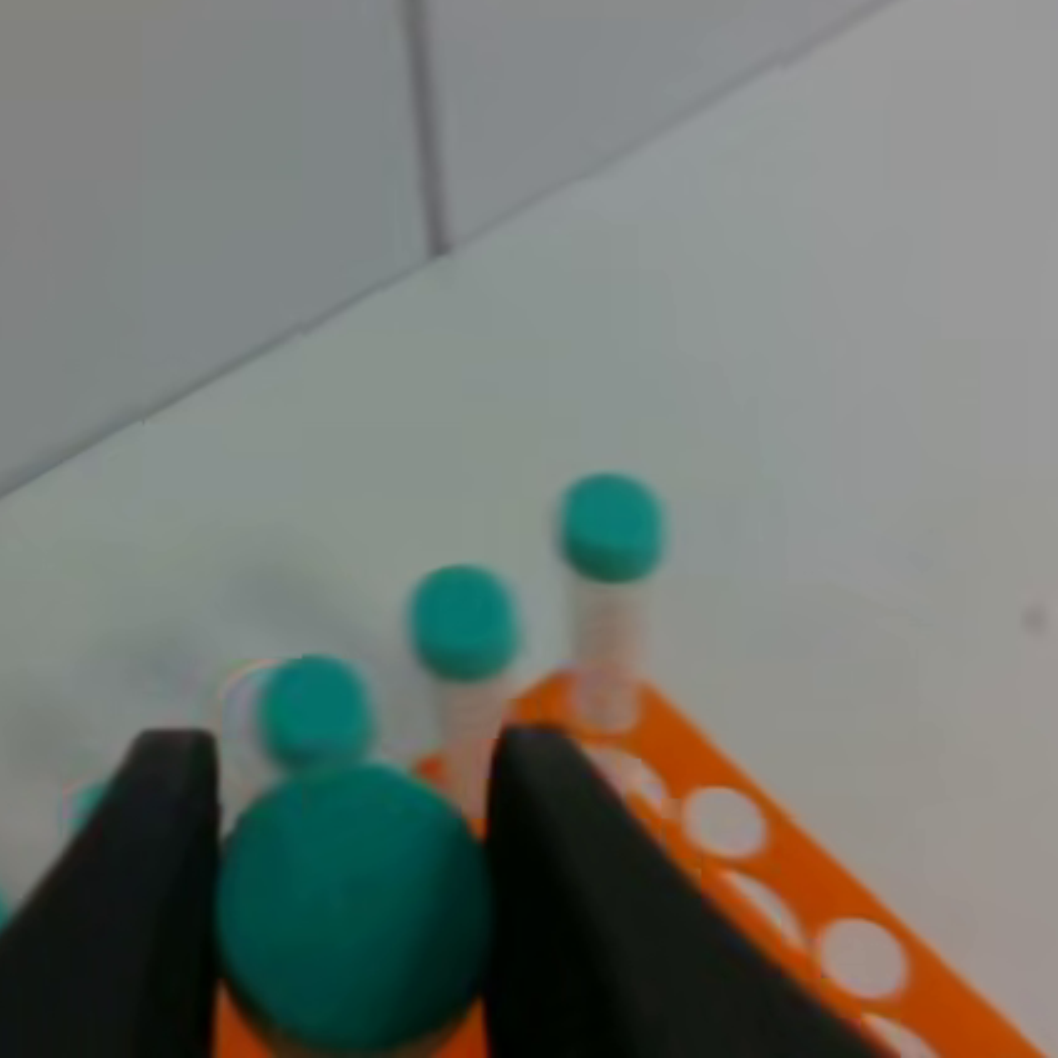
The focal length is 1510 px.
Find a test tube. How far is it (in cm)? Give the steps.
Pixel: (353, 912)
Opposite edges: (218, 907), (490, 907)
Size in the image = 490 − 218 = 272 px
True size ≈ 2.0 cm
Distance from the camera = focal length × true size / size in the image = 1510 × 2.0 / 272 = 11.1 cm
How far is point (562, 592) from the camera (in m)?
0.428
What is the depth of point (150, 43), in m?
0.417
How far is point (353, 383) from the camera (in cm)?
49.8
